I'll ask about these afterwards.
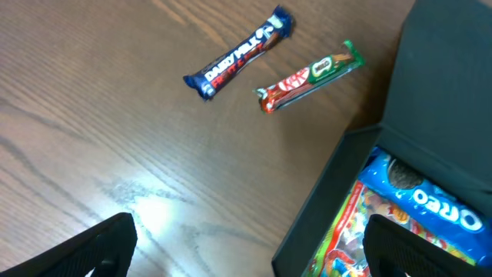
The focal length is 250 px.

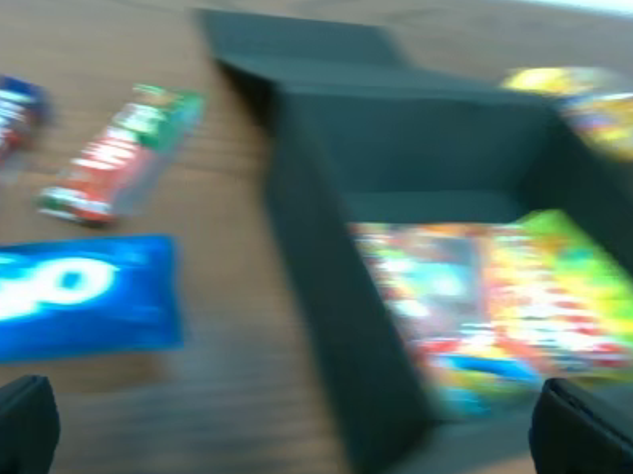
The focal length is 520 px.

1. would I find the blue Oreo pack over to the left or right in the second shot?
left
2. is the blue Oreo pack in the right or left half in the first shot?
right
